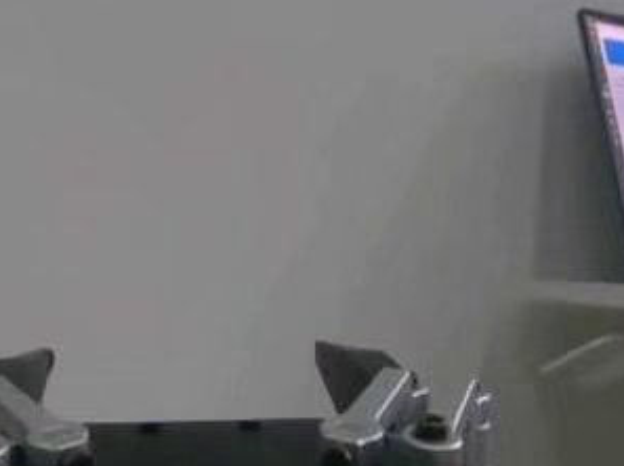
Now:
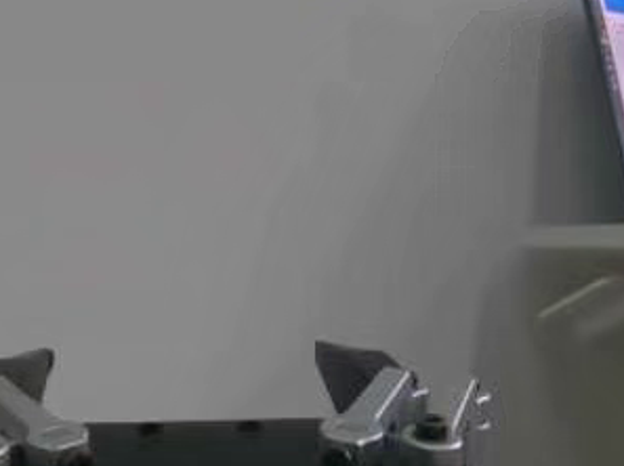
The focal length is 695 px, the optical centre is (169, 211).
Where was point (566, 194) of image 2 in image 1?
[569, 243]
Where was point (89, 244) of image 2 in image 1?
[93, 293]
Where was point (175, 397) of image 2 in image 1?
hidden
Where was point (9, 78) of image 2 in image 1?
[16, 129]
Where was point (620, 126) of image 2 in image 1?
[622, 181]
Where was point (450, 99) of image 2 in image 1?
[453, 149]
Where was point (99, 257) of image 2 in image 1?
[103, 305]
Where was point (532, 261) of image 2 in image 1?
[535, 310]
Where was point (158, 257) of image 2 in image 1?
[161, 306]
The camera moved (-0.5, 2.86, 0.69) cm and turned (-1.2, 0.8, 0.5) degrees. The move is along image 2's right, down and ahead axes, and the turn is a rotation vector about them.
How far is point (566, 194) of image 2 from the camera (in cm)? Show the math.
In image 1: (569, 243)
Lens distortion: small
With the camera's turn undone = (569, 243) rotated by (1.2, -0.8, -0.5) degrees = (556, 225)
Disparity in y = 225 - 194 = 31 px
Pixels from centre = 225 - 211 = 14 px
Depth = (focal length * move down - pixels from centre * move ahead) / disparity = (695 * 2.86 - 14 * 0.69) / 31 = (1987.7 - 9.66) / 31 = 1978.04 / 31 = 63.8 cm
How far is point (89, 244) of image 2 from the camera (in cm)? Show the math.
In image 1: (93, 293)
Lens distortion: small
With the camera's turn undone = (93, 293) rotated by (1.2, -0.8, -0.5) degrees = (84, 279)
Disparity in y = 279 - 244 = 35 px
Pixels from centre = 279 - 211 = 68 px
Depth = (focal length * move down - pixels from centre * move ahead) / disparity = (695 * 2.86 - 68 * 0.69) / 35 = (1987.7 - 46.92) / 35 = 1940.78 / 35 = 55.5 cm
